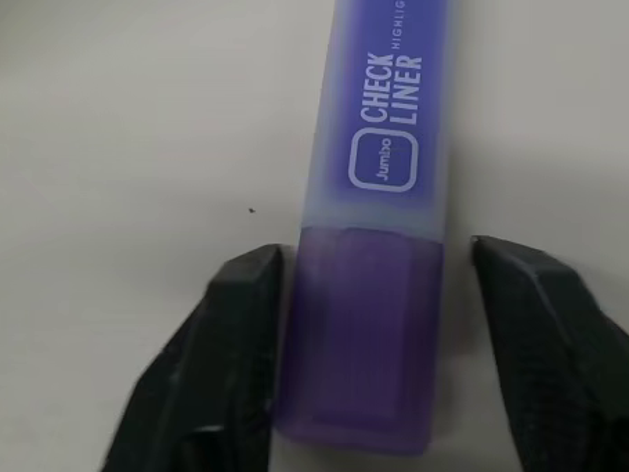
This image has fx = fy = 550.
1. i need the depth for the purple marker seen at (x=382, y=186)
9.4 cm
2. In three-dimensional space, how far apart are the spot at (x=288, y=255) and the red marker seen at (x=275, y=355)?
not in this picture
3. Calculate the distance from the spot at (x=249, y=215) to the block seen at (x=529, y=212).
not in frame
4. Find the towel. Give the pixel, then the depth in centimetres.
not visible
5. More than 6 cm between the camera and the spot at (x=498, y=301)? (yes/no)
yes
